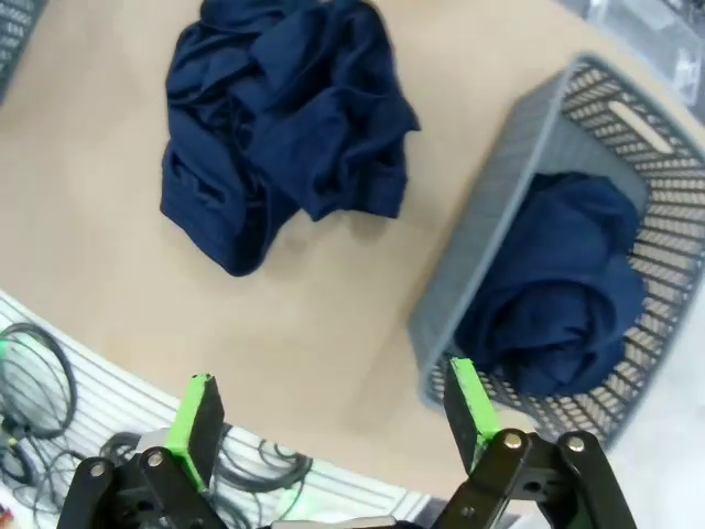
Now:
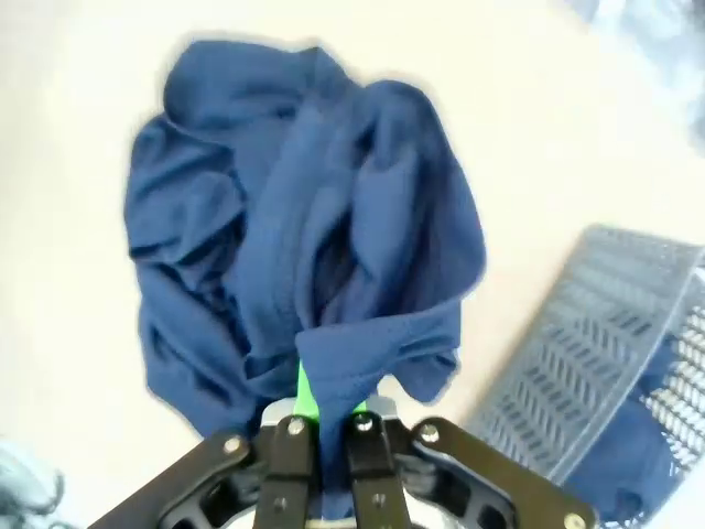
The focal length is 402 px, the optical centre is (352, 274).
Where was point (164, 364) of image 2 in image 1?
[177, 178]
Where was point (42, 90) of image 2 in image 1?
[116, 16]
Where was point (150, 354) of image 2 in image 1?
[168, 174]
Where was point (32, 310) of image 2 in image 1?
[80, 171]
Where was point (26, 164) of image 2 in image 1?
[98, 64]
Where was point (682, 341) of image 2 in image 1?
[641, 221]
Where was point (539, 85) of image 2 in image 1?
out of view
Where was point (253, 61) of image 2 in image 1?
out of view
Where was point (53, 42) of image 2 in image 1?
out of view
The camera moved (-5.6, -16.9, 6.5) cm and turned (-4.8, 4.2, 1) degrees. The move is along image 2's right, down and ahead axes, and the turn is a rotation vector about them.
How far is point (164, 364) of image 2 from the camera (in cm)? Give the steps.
Same point in image 1: (177, 178)
Lens distortion: too large to triangulate
Depth ≈ 24.3 cm
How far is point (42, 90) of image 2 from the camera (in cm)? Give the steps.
Same point in image 1: (116, 16)
Lens distortion: too large to triangulate
Depth ≈ 21.4 cm
